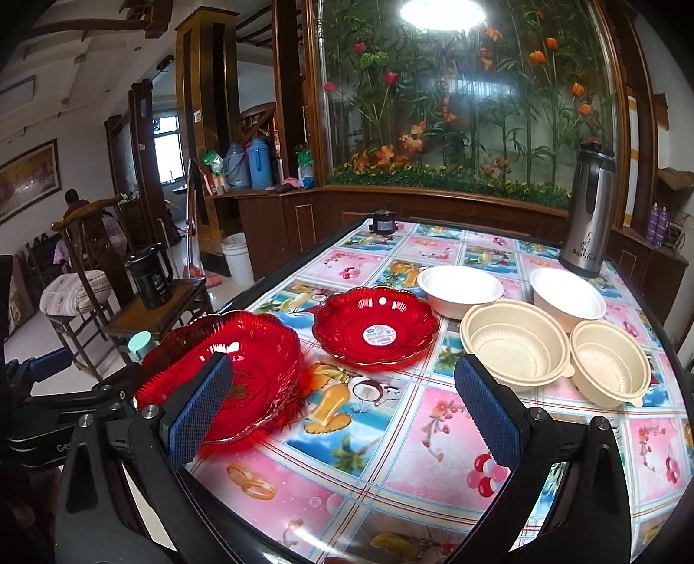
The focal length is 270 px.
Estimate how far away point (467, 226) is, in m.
0.708
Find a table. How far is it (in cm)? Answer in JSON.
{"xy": [391, 477], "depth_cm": 18.1}
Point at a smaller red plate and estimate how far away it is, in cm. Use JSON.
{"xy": [375, 330], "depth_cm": 35.9}
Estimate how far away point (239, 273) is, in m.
2.010
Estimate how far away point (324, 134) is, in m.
1.431
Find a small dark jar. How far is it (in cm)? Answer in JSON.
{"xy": [382, 224], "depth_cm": 67.9}
